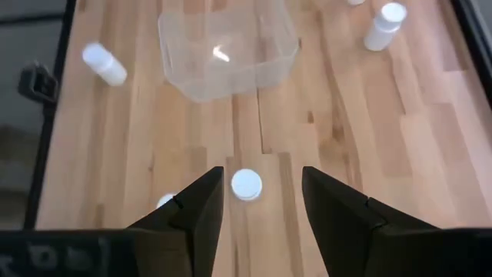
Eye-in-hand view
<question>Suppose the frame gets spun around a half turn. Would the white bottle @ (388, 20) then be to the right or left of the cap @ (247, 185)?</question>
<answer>left</answer>
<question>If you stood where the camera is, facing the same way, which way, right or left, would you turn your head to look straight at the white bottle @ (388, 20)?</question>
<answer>right</answer>
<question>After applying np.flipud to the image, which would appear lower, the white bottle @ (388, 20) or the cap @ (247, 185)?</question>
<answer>the white bottle</answer>
